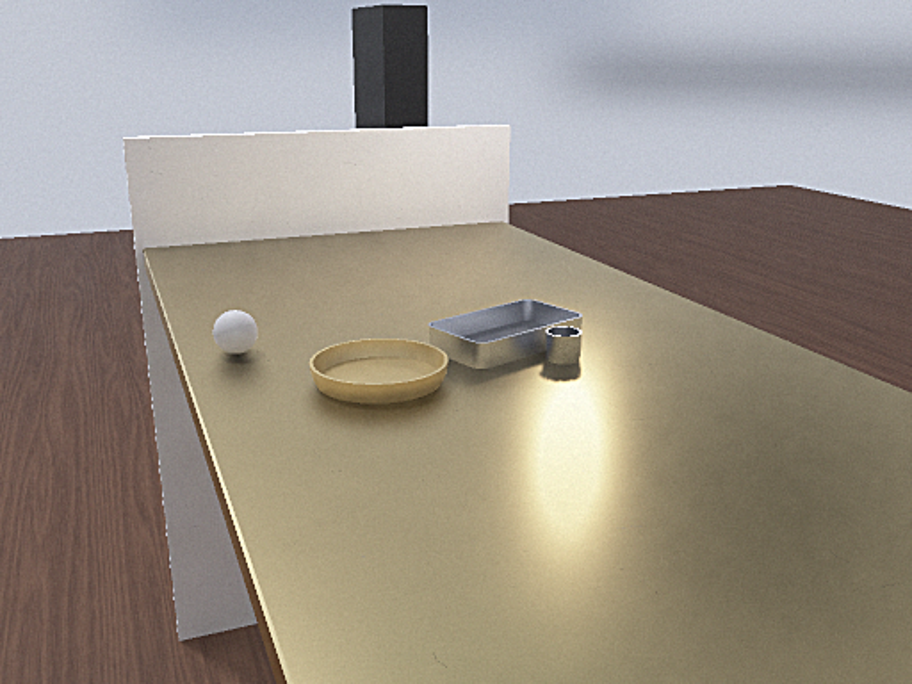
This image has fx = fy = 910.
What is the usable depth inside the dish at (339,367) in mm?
17 millimetres
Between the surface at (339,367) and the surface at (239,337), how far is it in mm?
106 millimetres
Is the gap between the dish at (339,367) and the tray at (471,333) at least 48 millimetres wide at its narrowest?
No
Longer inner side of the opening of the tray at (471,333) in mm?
144 millimetres
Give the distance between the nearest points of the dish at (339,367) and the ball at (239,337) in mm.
81 millimetres
